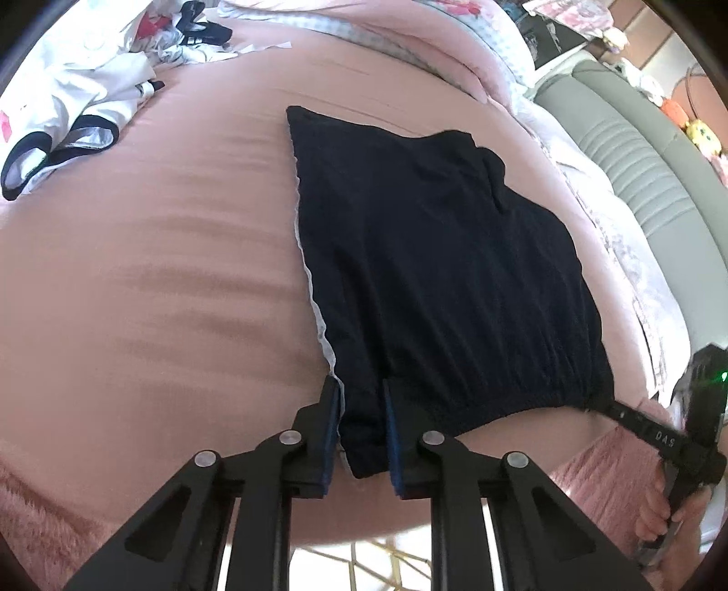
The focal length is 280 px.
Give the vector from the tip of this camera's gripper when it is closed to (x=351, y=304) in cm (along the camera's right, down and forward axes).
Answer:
(-0.4, -3.6, 0.2)

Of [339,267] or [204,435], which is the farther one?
[339,267]

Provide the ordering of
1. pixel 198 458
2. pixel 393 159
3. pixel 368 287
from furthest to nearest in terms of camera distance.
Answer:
pixel 393 159, pixel 368 287, pixel 198 458

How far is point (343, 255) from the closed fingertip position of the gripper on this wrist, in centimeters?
6.2

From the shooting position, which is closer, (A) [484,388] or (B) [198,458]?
(B) [198,458]

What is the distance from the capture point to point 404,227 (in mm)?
168

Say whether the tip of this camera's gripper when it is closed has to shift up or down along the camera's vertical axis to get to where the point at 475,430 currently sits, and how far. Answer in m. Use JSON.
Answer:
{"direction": "down", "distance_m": 0.034}

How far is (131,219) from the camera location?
11.1 centimetres

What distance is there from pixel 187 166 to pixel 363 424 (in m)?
0.184

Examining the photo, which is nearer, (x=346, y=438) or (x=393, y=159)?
(x=346, y=438)

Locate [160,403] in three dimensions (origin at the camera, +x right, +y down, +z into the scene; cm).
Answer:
(-8.4, 4.0, 8.9)

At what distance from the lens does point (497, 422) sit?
141 millimetres

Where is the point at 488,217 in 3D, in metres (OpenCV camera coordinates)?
(0.108, -0.076, 0.208)

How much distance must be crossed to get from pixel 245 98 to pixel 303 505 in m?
0.307

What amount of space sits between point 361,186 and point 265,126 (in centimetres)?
10.3

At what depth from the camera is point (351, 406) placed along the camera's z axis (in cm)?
10.5

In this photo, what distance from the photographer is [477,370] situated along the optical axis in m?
0.142

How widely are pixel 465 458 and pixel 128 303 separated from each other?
0.487 feet

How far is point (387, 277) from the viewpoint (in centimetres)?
14.5

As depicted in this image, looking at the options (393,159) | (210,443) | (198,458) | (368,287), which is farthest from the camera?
(393,159)

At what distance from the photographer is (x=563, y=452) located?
15.0cm

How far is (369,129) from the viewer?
0.663 ft

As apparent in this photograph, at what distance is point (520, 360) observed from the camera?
16.1cm

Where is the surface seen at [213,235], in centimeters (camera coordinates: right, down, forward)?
(-7.7, -3.8, 12.7)

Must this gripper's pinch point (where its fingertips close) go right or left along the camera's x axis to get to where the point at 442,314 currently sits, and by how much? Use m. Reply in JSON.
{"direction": "right", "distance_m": 0.045}

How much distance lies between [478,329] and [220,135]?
22.6 centimetres

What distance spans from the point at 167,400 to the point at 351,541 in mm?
104
